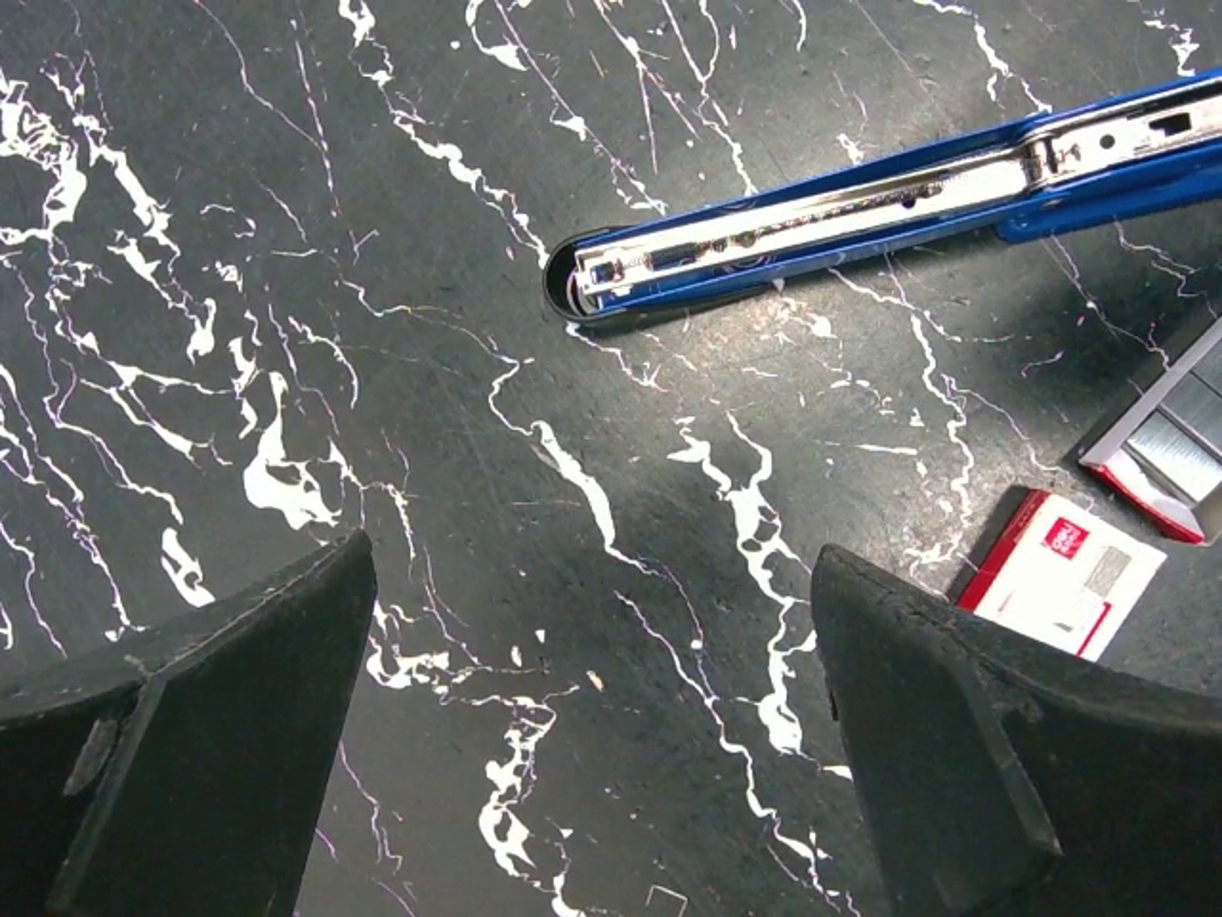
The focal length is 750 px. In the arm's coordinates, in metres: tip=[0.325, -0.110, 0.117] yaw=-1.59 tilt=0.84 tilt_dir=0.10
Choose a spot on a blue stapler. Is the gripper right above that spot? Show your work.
Blue stapler: at (1135, 153)
Where the gripper would land: (634, 508)
Offset right in the image ≈ 0.136 m
Offset up in the image ≈ 0.102 m
Image right, in the arm's axes = (cos(yaw), sin(yaw)) = (cos(-1.59), sin(-1.59)) = (-0.019, -1.000)
Image up, in the arm's axes = (-sin(yaw), cos(yaw)) = (1.000, -0.019)
Move = offset right × image right + offset up × image up = 0.136 × (-0.019, -1.000) + 0.102 × (1.000, -0.019) = (0.099, -0.138) m
New position = tip + move = (0.325, -0.110) + (0.099, -0.138) = (0.424, -0.248) m
Length of the move = √(0.099² + (-0.138)²) = 0.170 m
Lined up (within 0.02 m)? 0.170 ≥ 0.02, so no
